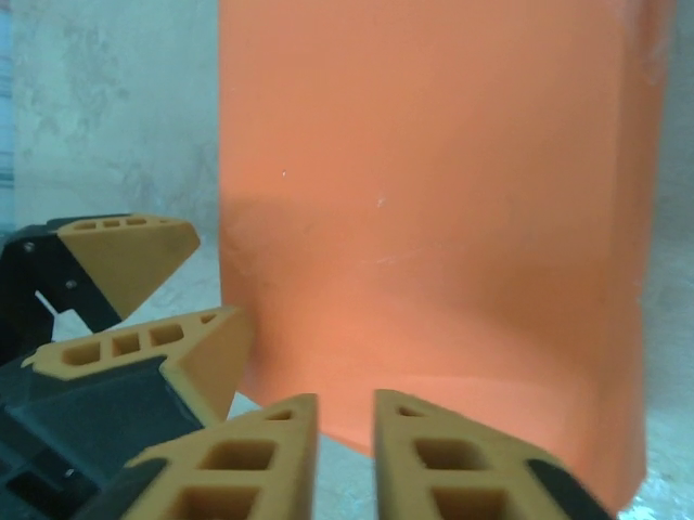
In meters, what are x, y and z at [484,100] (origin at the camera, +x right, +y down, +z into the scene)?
(0.036, -0.041, 0.111)

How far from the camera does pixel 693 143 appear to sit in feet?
0.476

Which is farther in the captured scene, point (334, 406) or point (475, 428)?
point (334, 406)

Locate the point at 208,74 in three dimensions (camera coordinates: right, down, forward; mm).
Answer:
(-94, -127, 295)

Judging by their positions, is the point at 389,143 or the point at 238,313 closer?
the point at 389,143

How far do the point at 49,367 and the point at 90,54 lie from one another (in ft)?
1.265

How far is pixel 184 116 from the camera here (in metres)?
0.314

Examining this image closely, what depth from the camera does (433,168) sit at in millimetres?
120

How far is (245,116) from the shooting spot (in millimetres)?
168

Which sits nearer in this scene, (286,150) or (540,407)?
(540,407)

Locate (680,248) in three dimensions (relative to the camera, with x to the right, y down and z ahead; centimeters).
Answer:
(11.8, -0.3, 14.9)

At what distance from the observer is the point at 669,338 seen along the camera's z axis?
0.501 feet

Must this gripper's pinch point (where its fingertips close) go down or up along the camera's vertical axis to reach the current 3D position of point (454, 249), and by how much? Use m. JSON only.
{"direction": "up", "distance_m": 0.036}

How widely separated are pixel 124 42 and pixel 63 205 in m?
0.196

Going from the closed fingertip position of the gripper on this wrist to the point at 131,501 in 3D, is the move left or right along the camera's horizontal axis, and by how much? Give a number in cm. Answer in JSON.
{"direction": "left", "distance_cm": 2.8}

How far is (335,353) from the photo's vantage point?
144 millimetres

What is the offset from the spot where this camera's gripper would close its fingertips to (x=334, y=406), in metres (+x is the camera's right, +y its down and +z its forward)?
(-0.004, 0.017, 0.050)

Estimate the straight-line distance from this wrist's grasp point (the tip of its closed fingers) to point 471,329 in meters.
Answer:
0.042

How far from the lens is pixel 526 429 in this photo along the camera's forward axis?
0.357 ft

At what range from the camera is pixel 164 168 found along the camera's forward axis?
1.097 ft

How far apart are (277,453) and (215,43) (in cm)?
29.4

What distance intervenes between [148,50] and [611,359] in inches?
14.74

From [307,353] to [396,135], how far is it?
0.080m

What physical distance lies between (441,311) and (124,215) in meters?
0.190

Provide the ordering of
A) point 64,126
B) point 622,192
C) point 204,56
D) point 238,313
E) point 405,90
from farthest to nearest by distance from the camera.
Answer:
1. point 64,126
2. point 204,56
3. point 238,313
4. point 405,90
5. point 622,192

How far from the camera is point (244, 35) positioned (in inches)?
6.56

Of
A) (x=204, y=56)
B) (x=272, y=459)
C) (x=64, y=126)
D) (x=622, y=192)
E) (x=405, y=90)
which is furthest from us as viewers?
(x=64, y=126)
